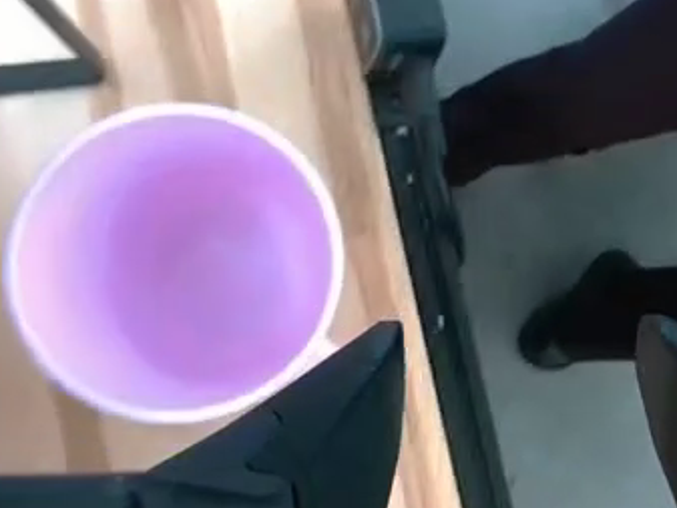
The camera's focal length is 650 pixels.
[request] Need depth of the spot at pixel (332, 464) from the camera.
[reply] 68 mm
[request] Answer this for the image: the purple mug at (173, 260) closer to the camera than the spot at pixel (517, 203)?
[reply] Yes
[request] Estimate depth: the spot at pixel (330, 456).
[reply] 67 mm
